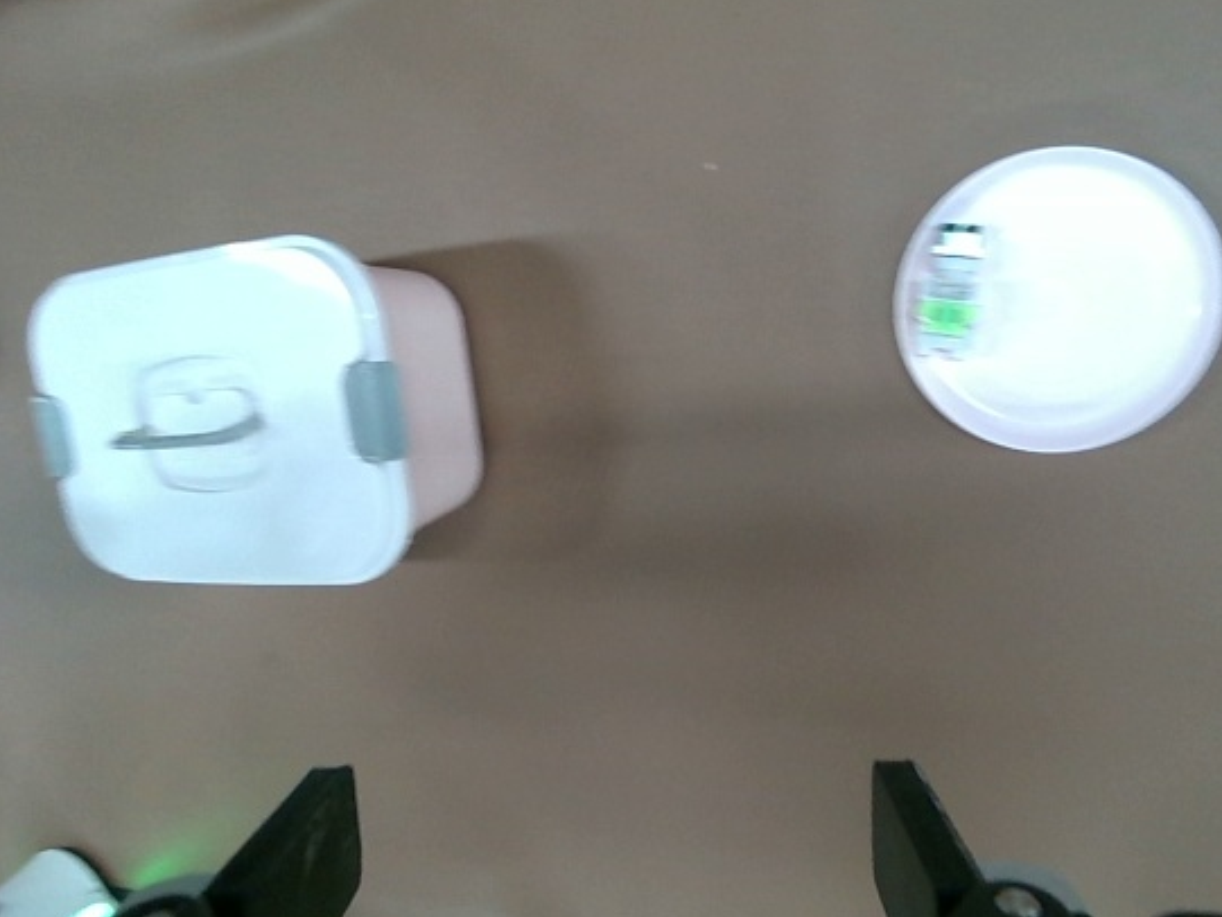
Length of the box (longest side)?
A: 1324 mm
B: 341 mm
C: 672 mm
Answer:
B: 341 mm
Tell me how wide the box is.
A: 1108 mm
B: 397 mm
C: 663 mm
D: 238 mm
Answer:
D: 238 mm
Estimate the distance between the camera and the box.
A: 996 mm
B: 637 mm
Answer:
B: 637 mm
